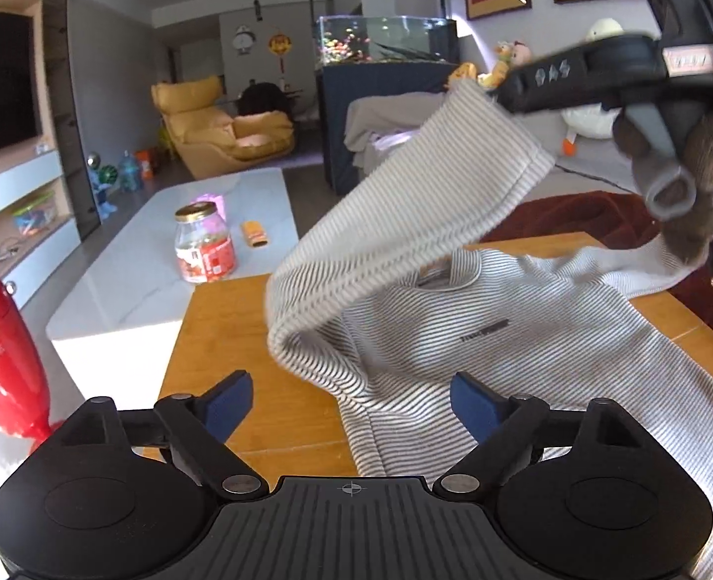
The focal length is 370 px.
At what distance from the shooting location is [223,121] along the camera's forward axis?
2397mm

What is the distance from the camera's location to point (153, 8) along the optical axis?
12.004 feet

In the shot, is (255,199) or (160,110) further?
(160,110)

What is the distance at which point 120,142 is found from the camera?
311.2 centimetres

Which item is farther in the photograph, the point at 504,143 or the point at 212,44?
the point at 212,44

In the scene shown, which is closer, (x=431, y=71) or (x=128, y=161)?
(x=431, y=71)

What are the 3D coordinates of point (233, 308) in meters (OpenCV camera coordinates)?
(-0.138, 0.020, 0.403)

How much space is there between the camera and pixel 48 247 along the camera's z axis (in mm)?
1734

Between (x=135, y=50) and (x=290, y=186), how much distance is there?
10.317 ft

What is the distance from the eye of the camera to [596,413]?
7.8cm

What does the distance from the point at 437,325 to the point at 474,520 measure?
10.54 inches

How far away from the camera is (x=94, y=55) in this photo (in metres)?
2.366

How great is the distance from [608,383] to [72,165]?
10.482 feet

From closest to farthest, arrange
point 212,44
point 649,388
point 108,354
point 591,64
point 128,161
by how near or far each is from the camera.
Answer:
point 591,64 < point 649,388 < point 108,354 < point 128,161 < point 212,44

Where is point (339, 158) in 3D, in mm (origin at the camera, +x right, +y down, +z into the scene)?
(-108, -855, 2316)

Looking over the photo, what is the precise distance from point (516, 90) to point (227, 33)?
6206 mm

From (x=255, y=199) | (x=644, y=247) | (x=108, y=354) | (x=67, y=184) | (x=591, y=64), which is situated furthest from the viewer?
(x=67, y=184)

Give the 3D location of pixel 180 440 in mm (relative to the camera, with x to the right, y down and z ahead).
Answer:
(-39, 34, 72)

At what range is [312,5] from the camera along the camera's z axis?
200.2 cm

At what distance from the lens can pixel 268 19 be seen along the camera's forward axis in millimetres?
4499

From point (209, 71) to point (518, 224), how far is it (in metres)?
6.084

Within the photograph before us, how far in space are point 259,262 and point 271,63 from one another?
5.525 meters

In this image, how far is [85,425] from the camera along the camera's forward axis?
71 millimetres
